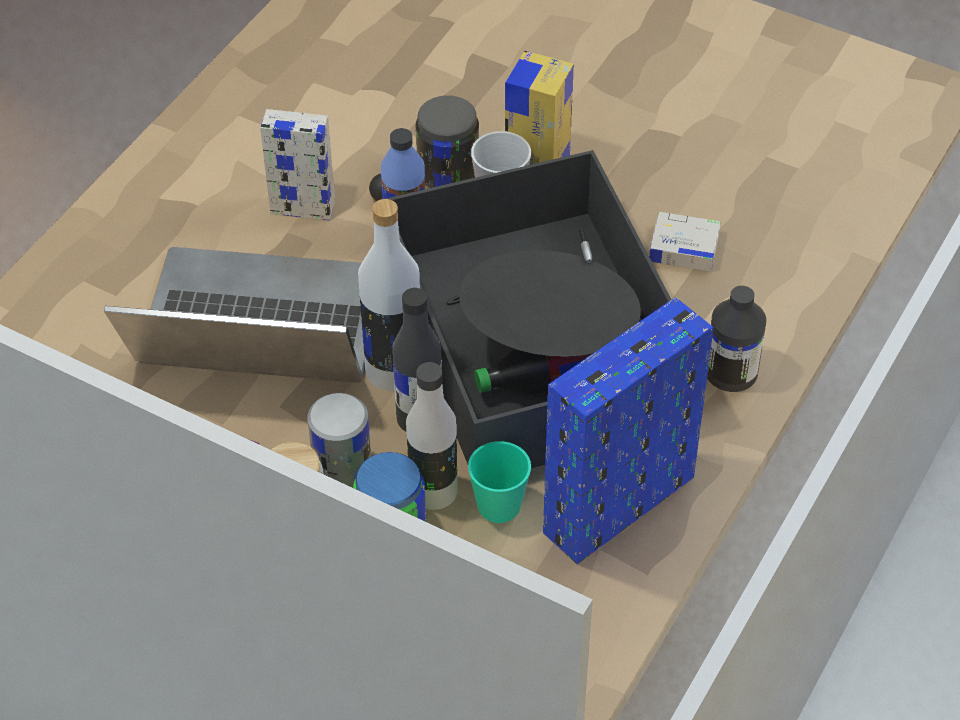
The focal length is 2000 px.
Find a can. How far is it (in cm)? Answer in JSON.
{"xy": [340, 435], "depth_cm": 240.9}
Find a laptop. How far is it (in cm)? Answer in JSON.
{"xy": [255, 298], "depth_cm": 268.4}
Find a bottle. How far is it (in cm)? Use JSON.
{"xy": [736, 341], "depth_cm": 251.6}
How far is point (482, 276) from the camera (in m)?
2.58
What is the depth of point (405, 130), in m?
2.65
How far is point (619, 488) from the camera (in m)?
2.37
